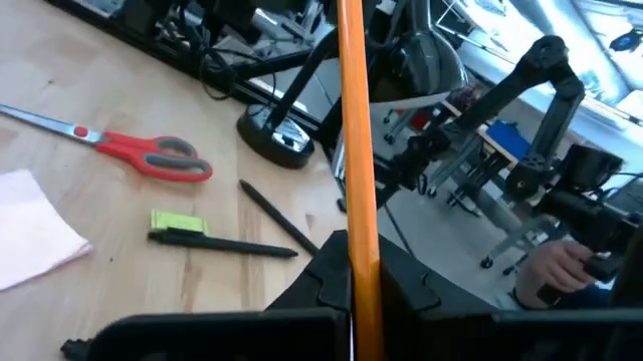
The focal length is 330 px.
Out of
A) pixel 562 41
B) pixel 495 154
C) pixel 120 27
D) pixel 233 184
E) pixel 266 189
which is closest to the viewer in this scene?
pixel 233 184

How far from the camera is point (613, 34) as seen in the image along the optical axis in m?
4.06

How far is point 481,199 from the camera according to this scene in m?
3.71

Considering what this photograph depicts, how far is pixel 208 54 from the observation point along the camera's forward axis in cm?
51.3

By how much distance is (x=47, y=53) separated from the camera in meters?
0.35

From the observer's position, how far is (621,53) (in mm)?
4066

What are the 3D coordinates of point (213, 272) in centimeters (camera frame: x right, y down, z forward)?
(-9.0, 7.2, 26.5)

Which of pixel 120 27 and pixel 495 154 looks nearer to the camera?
pixel 120 27

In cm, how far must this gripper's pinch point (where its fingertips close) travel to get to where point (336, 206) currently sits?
37.9

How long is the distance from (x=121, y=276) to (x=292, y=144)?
1.013 ft

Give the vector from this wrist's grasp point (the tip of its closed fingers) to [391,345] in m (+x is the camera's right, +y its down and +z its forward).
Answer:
(0.006, 0.019, -0.034)

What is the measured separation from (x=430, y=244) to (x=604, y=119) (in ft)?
10.86

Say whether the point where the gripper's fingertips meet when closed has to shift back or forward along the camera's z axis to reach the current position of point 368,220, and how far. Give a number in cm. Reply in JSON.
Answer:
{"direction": "back", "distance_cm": 2.8}

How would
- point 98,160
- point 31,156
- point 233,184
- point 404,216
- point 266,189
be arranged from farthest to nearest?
point 404,216
point 266,189
point 233,184
point 98,160
point 31,156

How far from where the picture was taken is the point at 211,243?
10.95 inches

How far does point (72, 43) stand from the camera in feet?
1.27

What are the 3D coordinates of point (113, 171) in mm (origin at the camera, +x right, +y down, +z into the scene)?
(-183, -10, 279)

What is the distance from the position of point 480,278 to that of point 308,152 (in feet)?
9.83

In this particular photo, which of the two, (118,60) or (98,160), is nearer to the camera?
(98,160)

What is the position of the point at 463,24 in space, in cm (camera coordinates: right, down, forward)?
(210.7, -241.1, 486.9)

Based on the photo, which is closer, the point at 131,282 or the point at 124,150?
the point at 131,282

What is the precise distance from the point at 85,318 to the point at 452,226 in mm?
3779

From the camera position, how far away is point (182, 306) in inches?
8.93

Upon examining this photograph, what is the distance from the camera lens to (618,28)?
4.02m

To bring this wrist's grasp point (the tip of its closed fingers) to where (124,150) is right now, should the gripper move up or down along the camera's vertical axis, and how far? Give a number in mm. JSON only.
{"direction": "up", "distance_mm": 49}

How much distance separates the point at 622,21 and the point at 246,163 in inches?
218.98

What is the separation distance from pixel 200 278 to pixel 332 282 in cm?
21.5
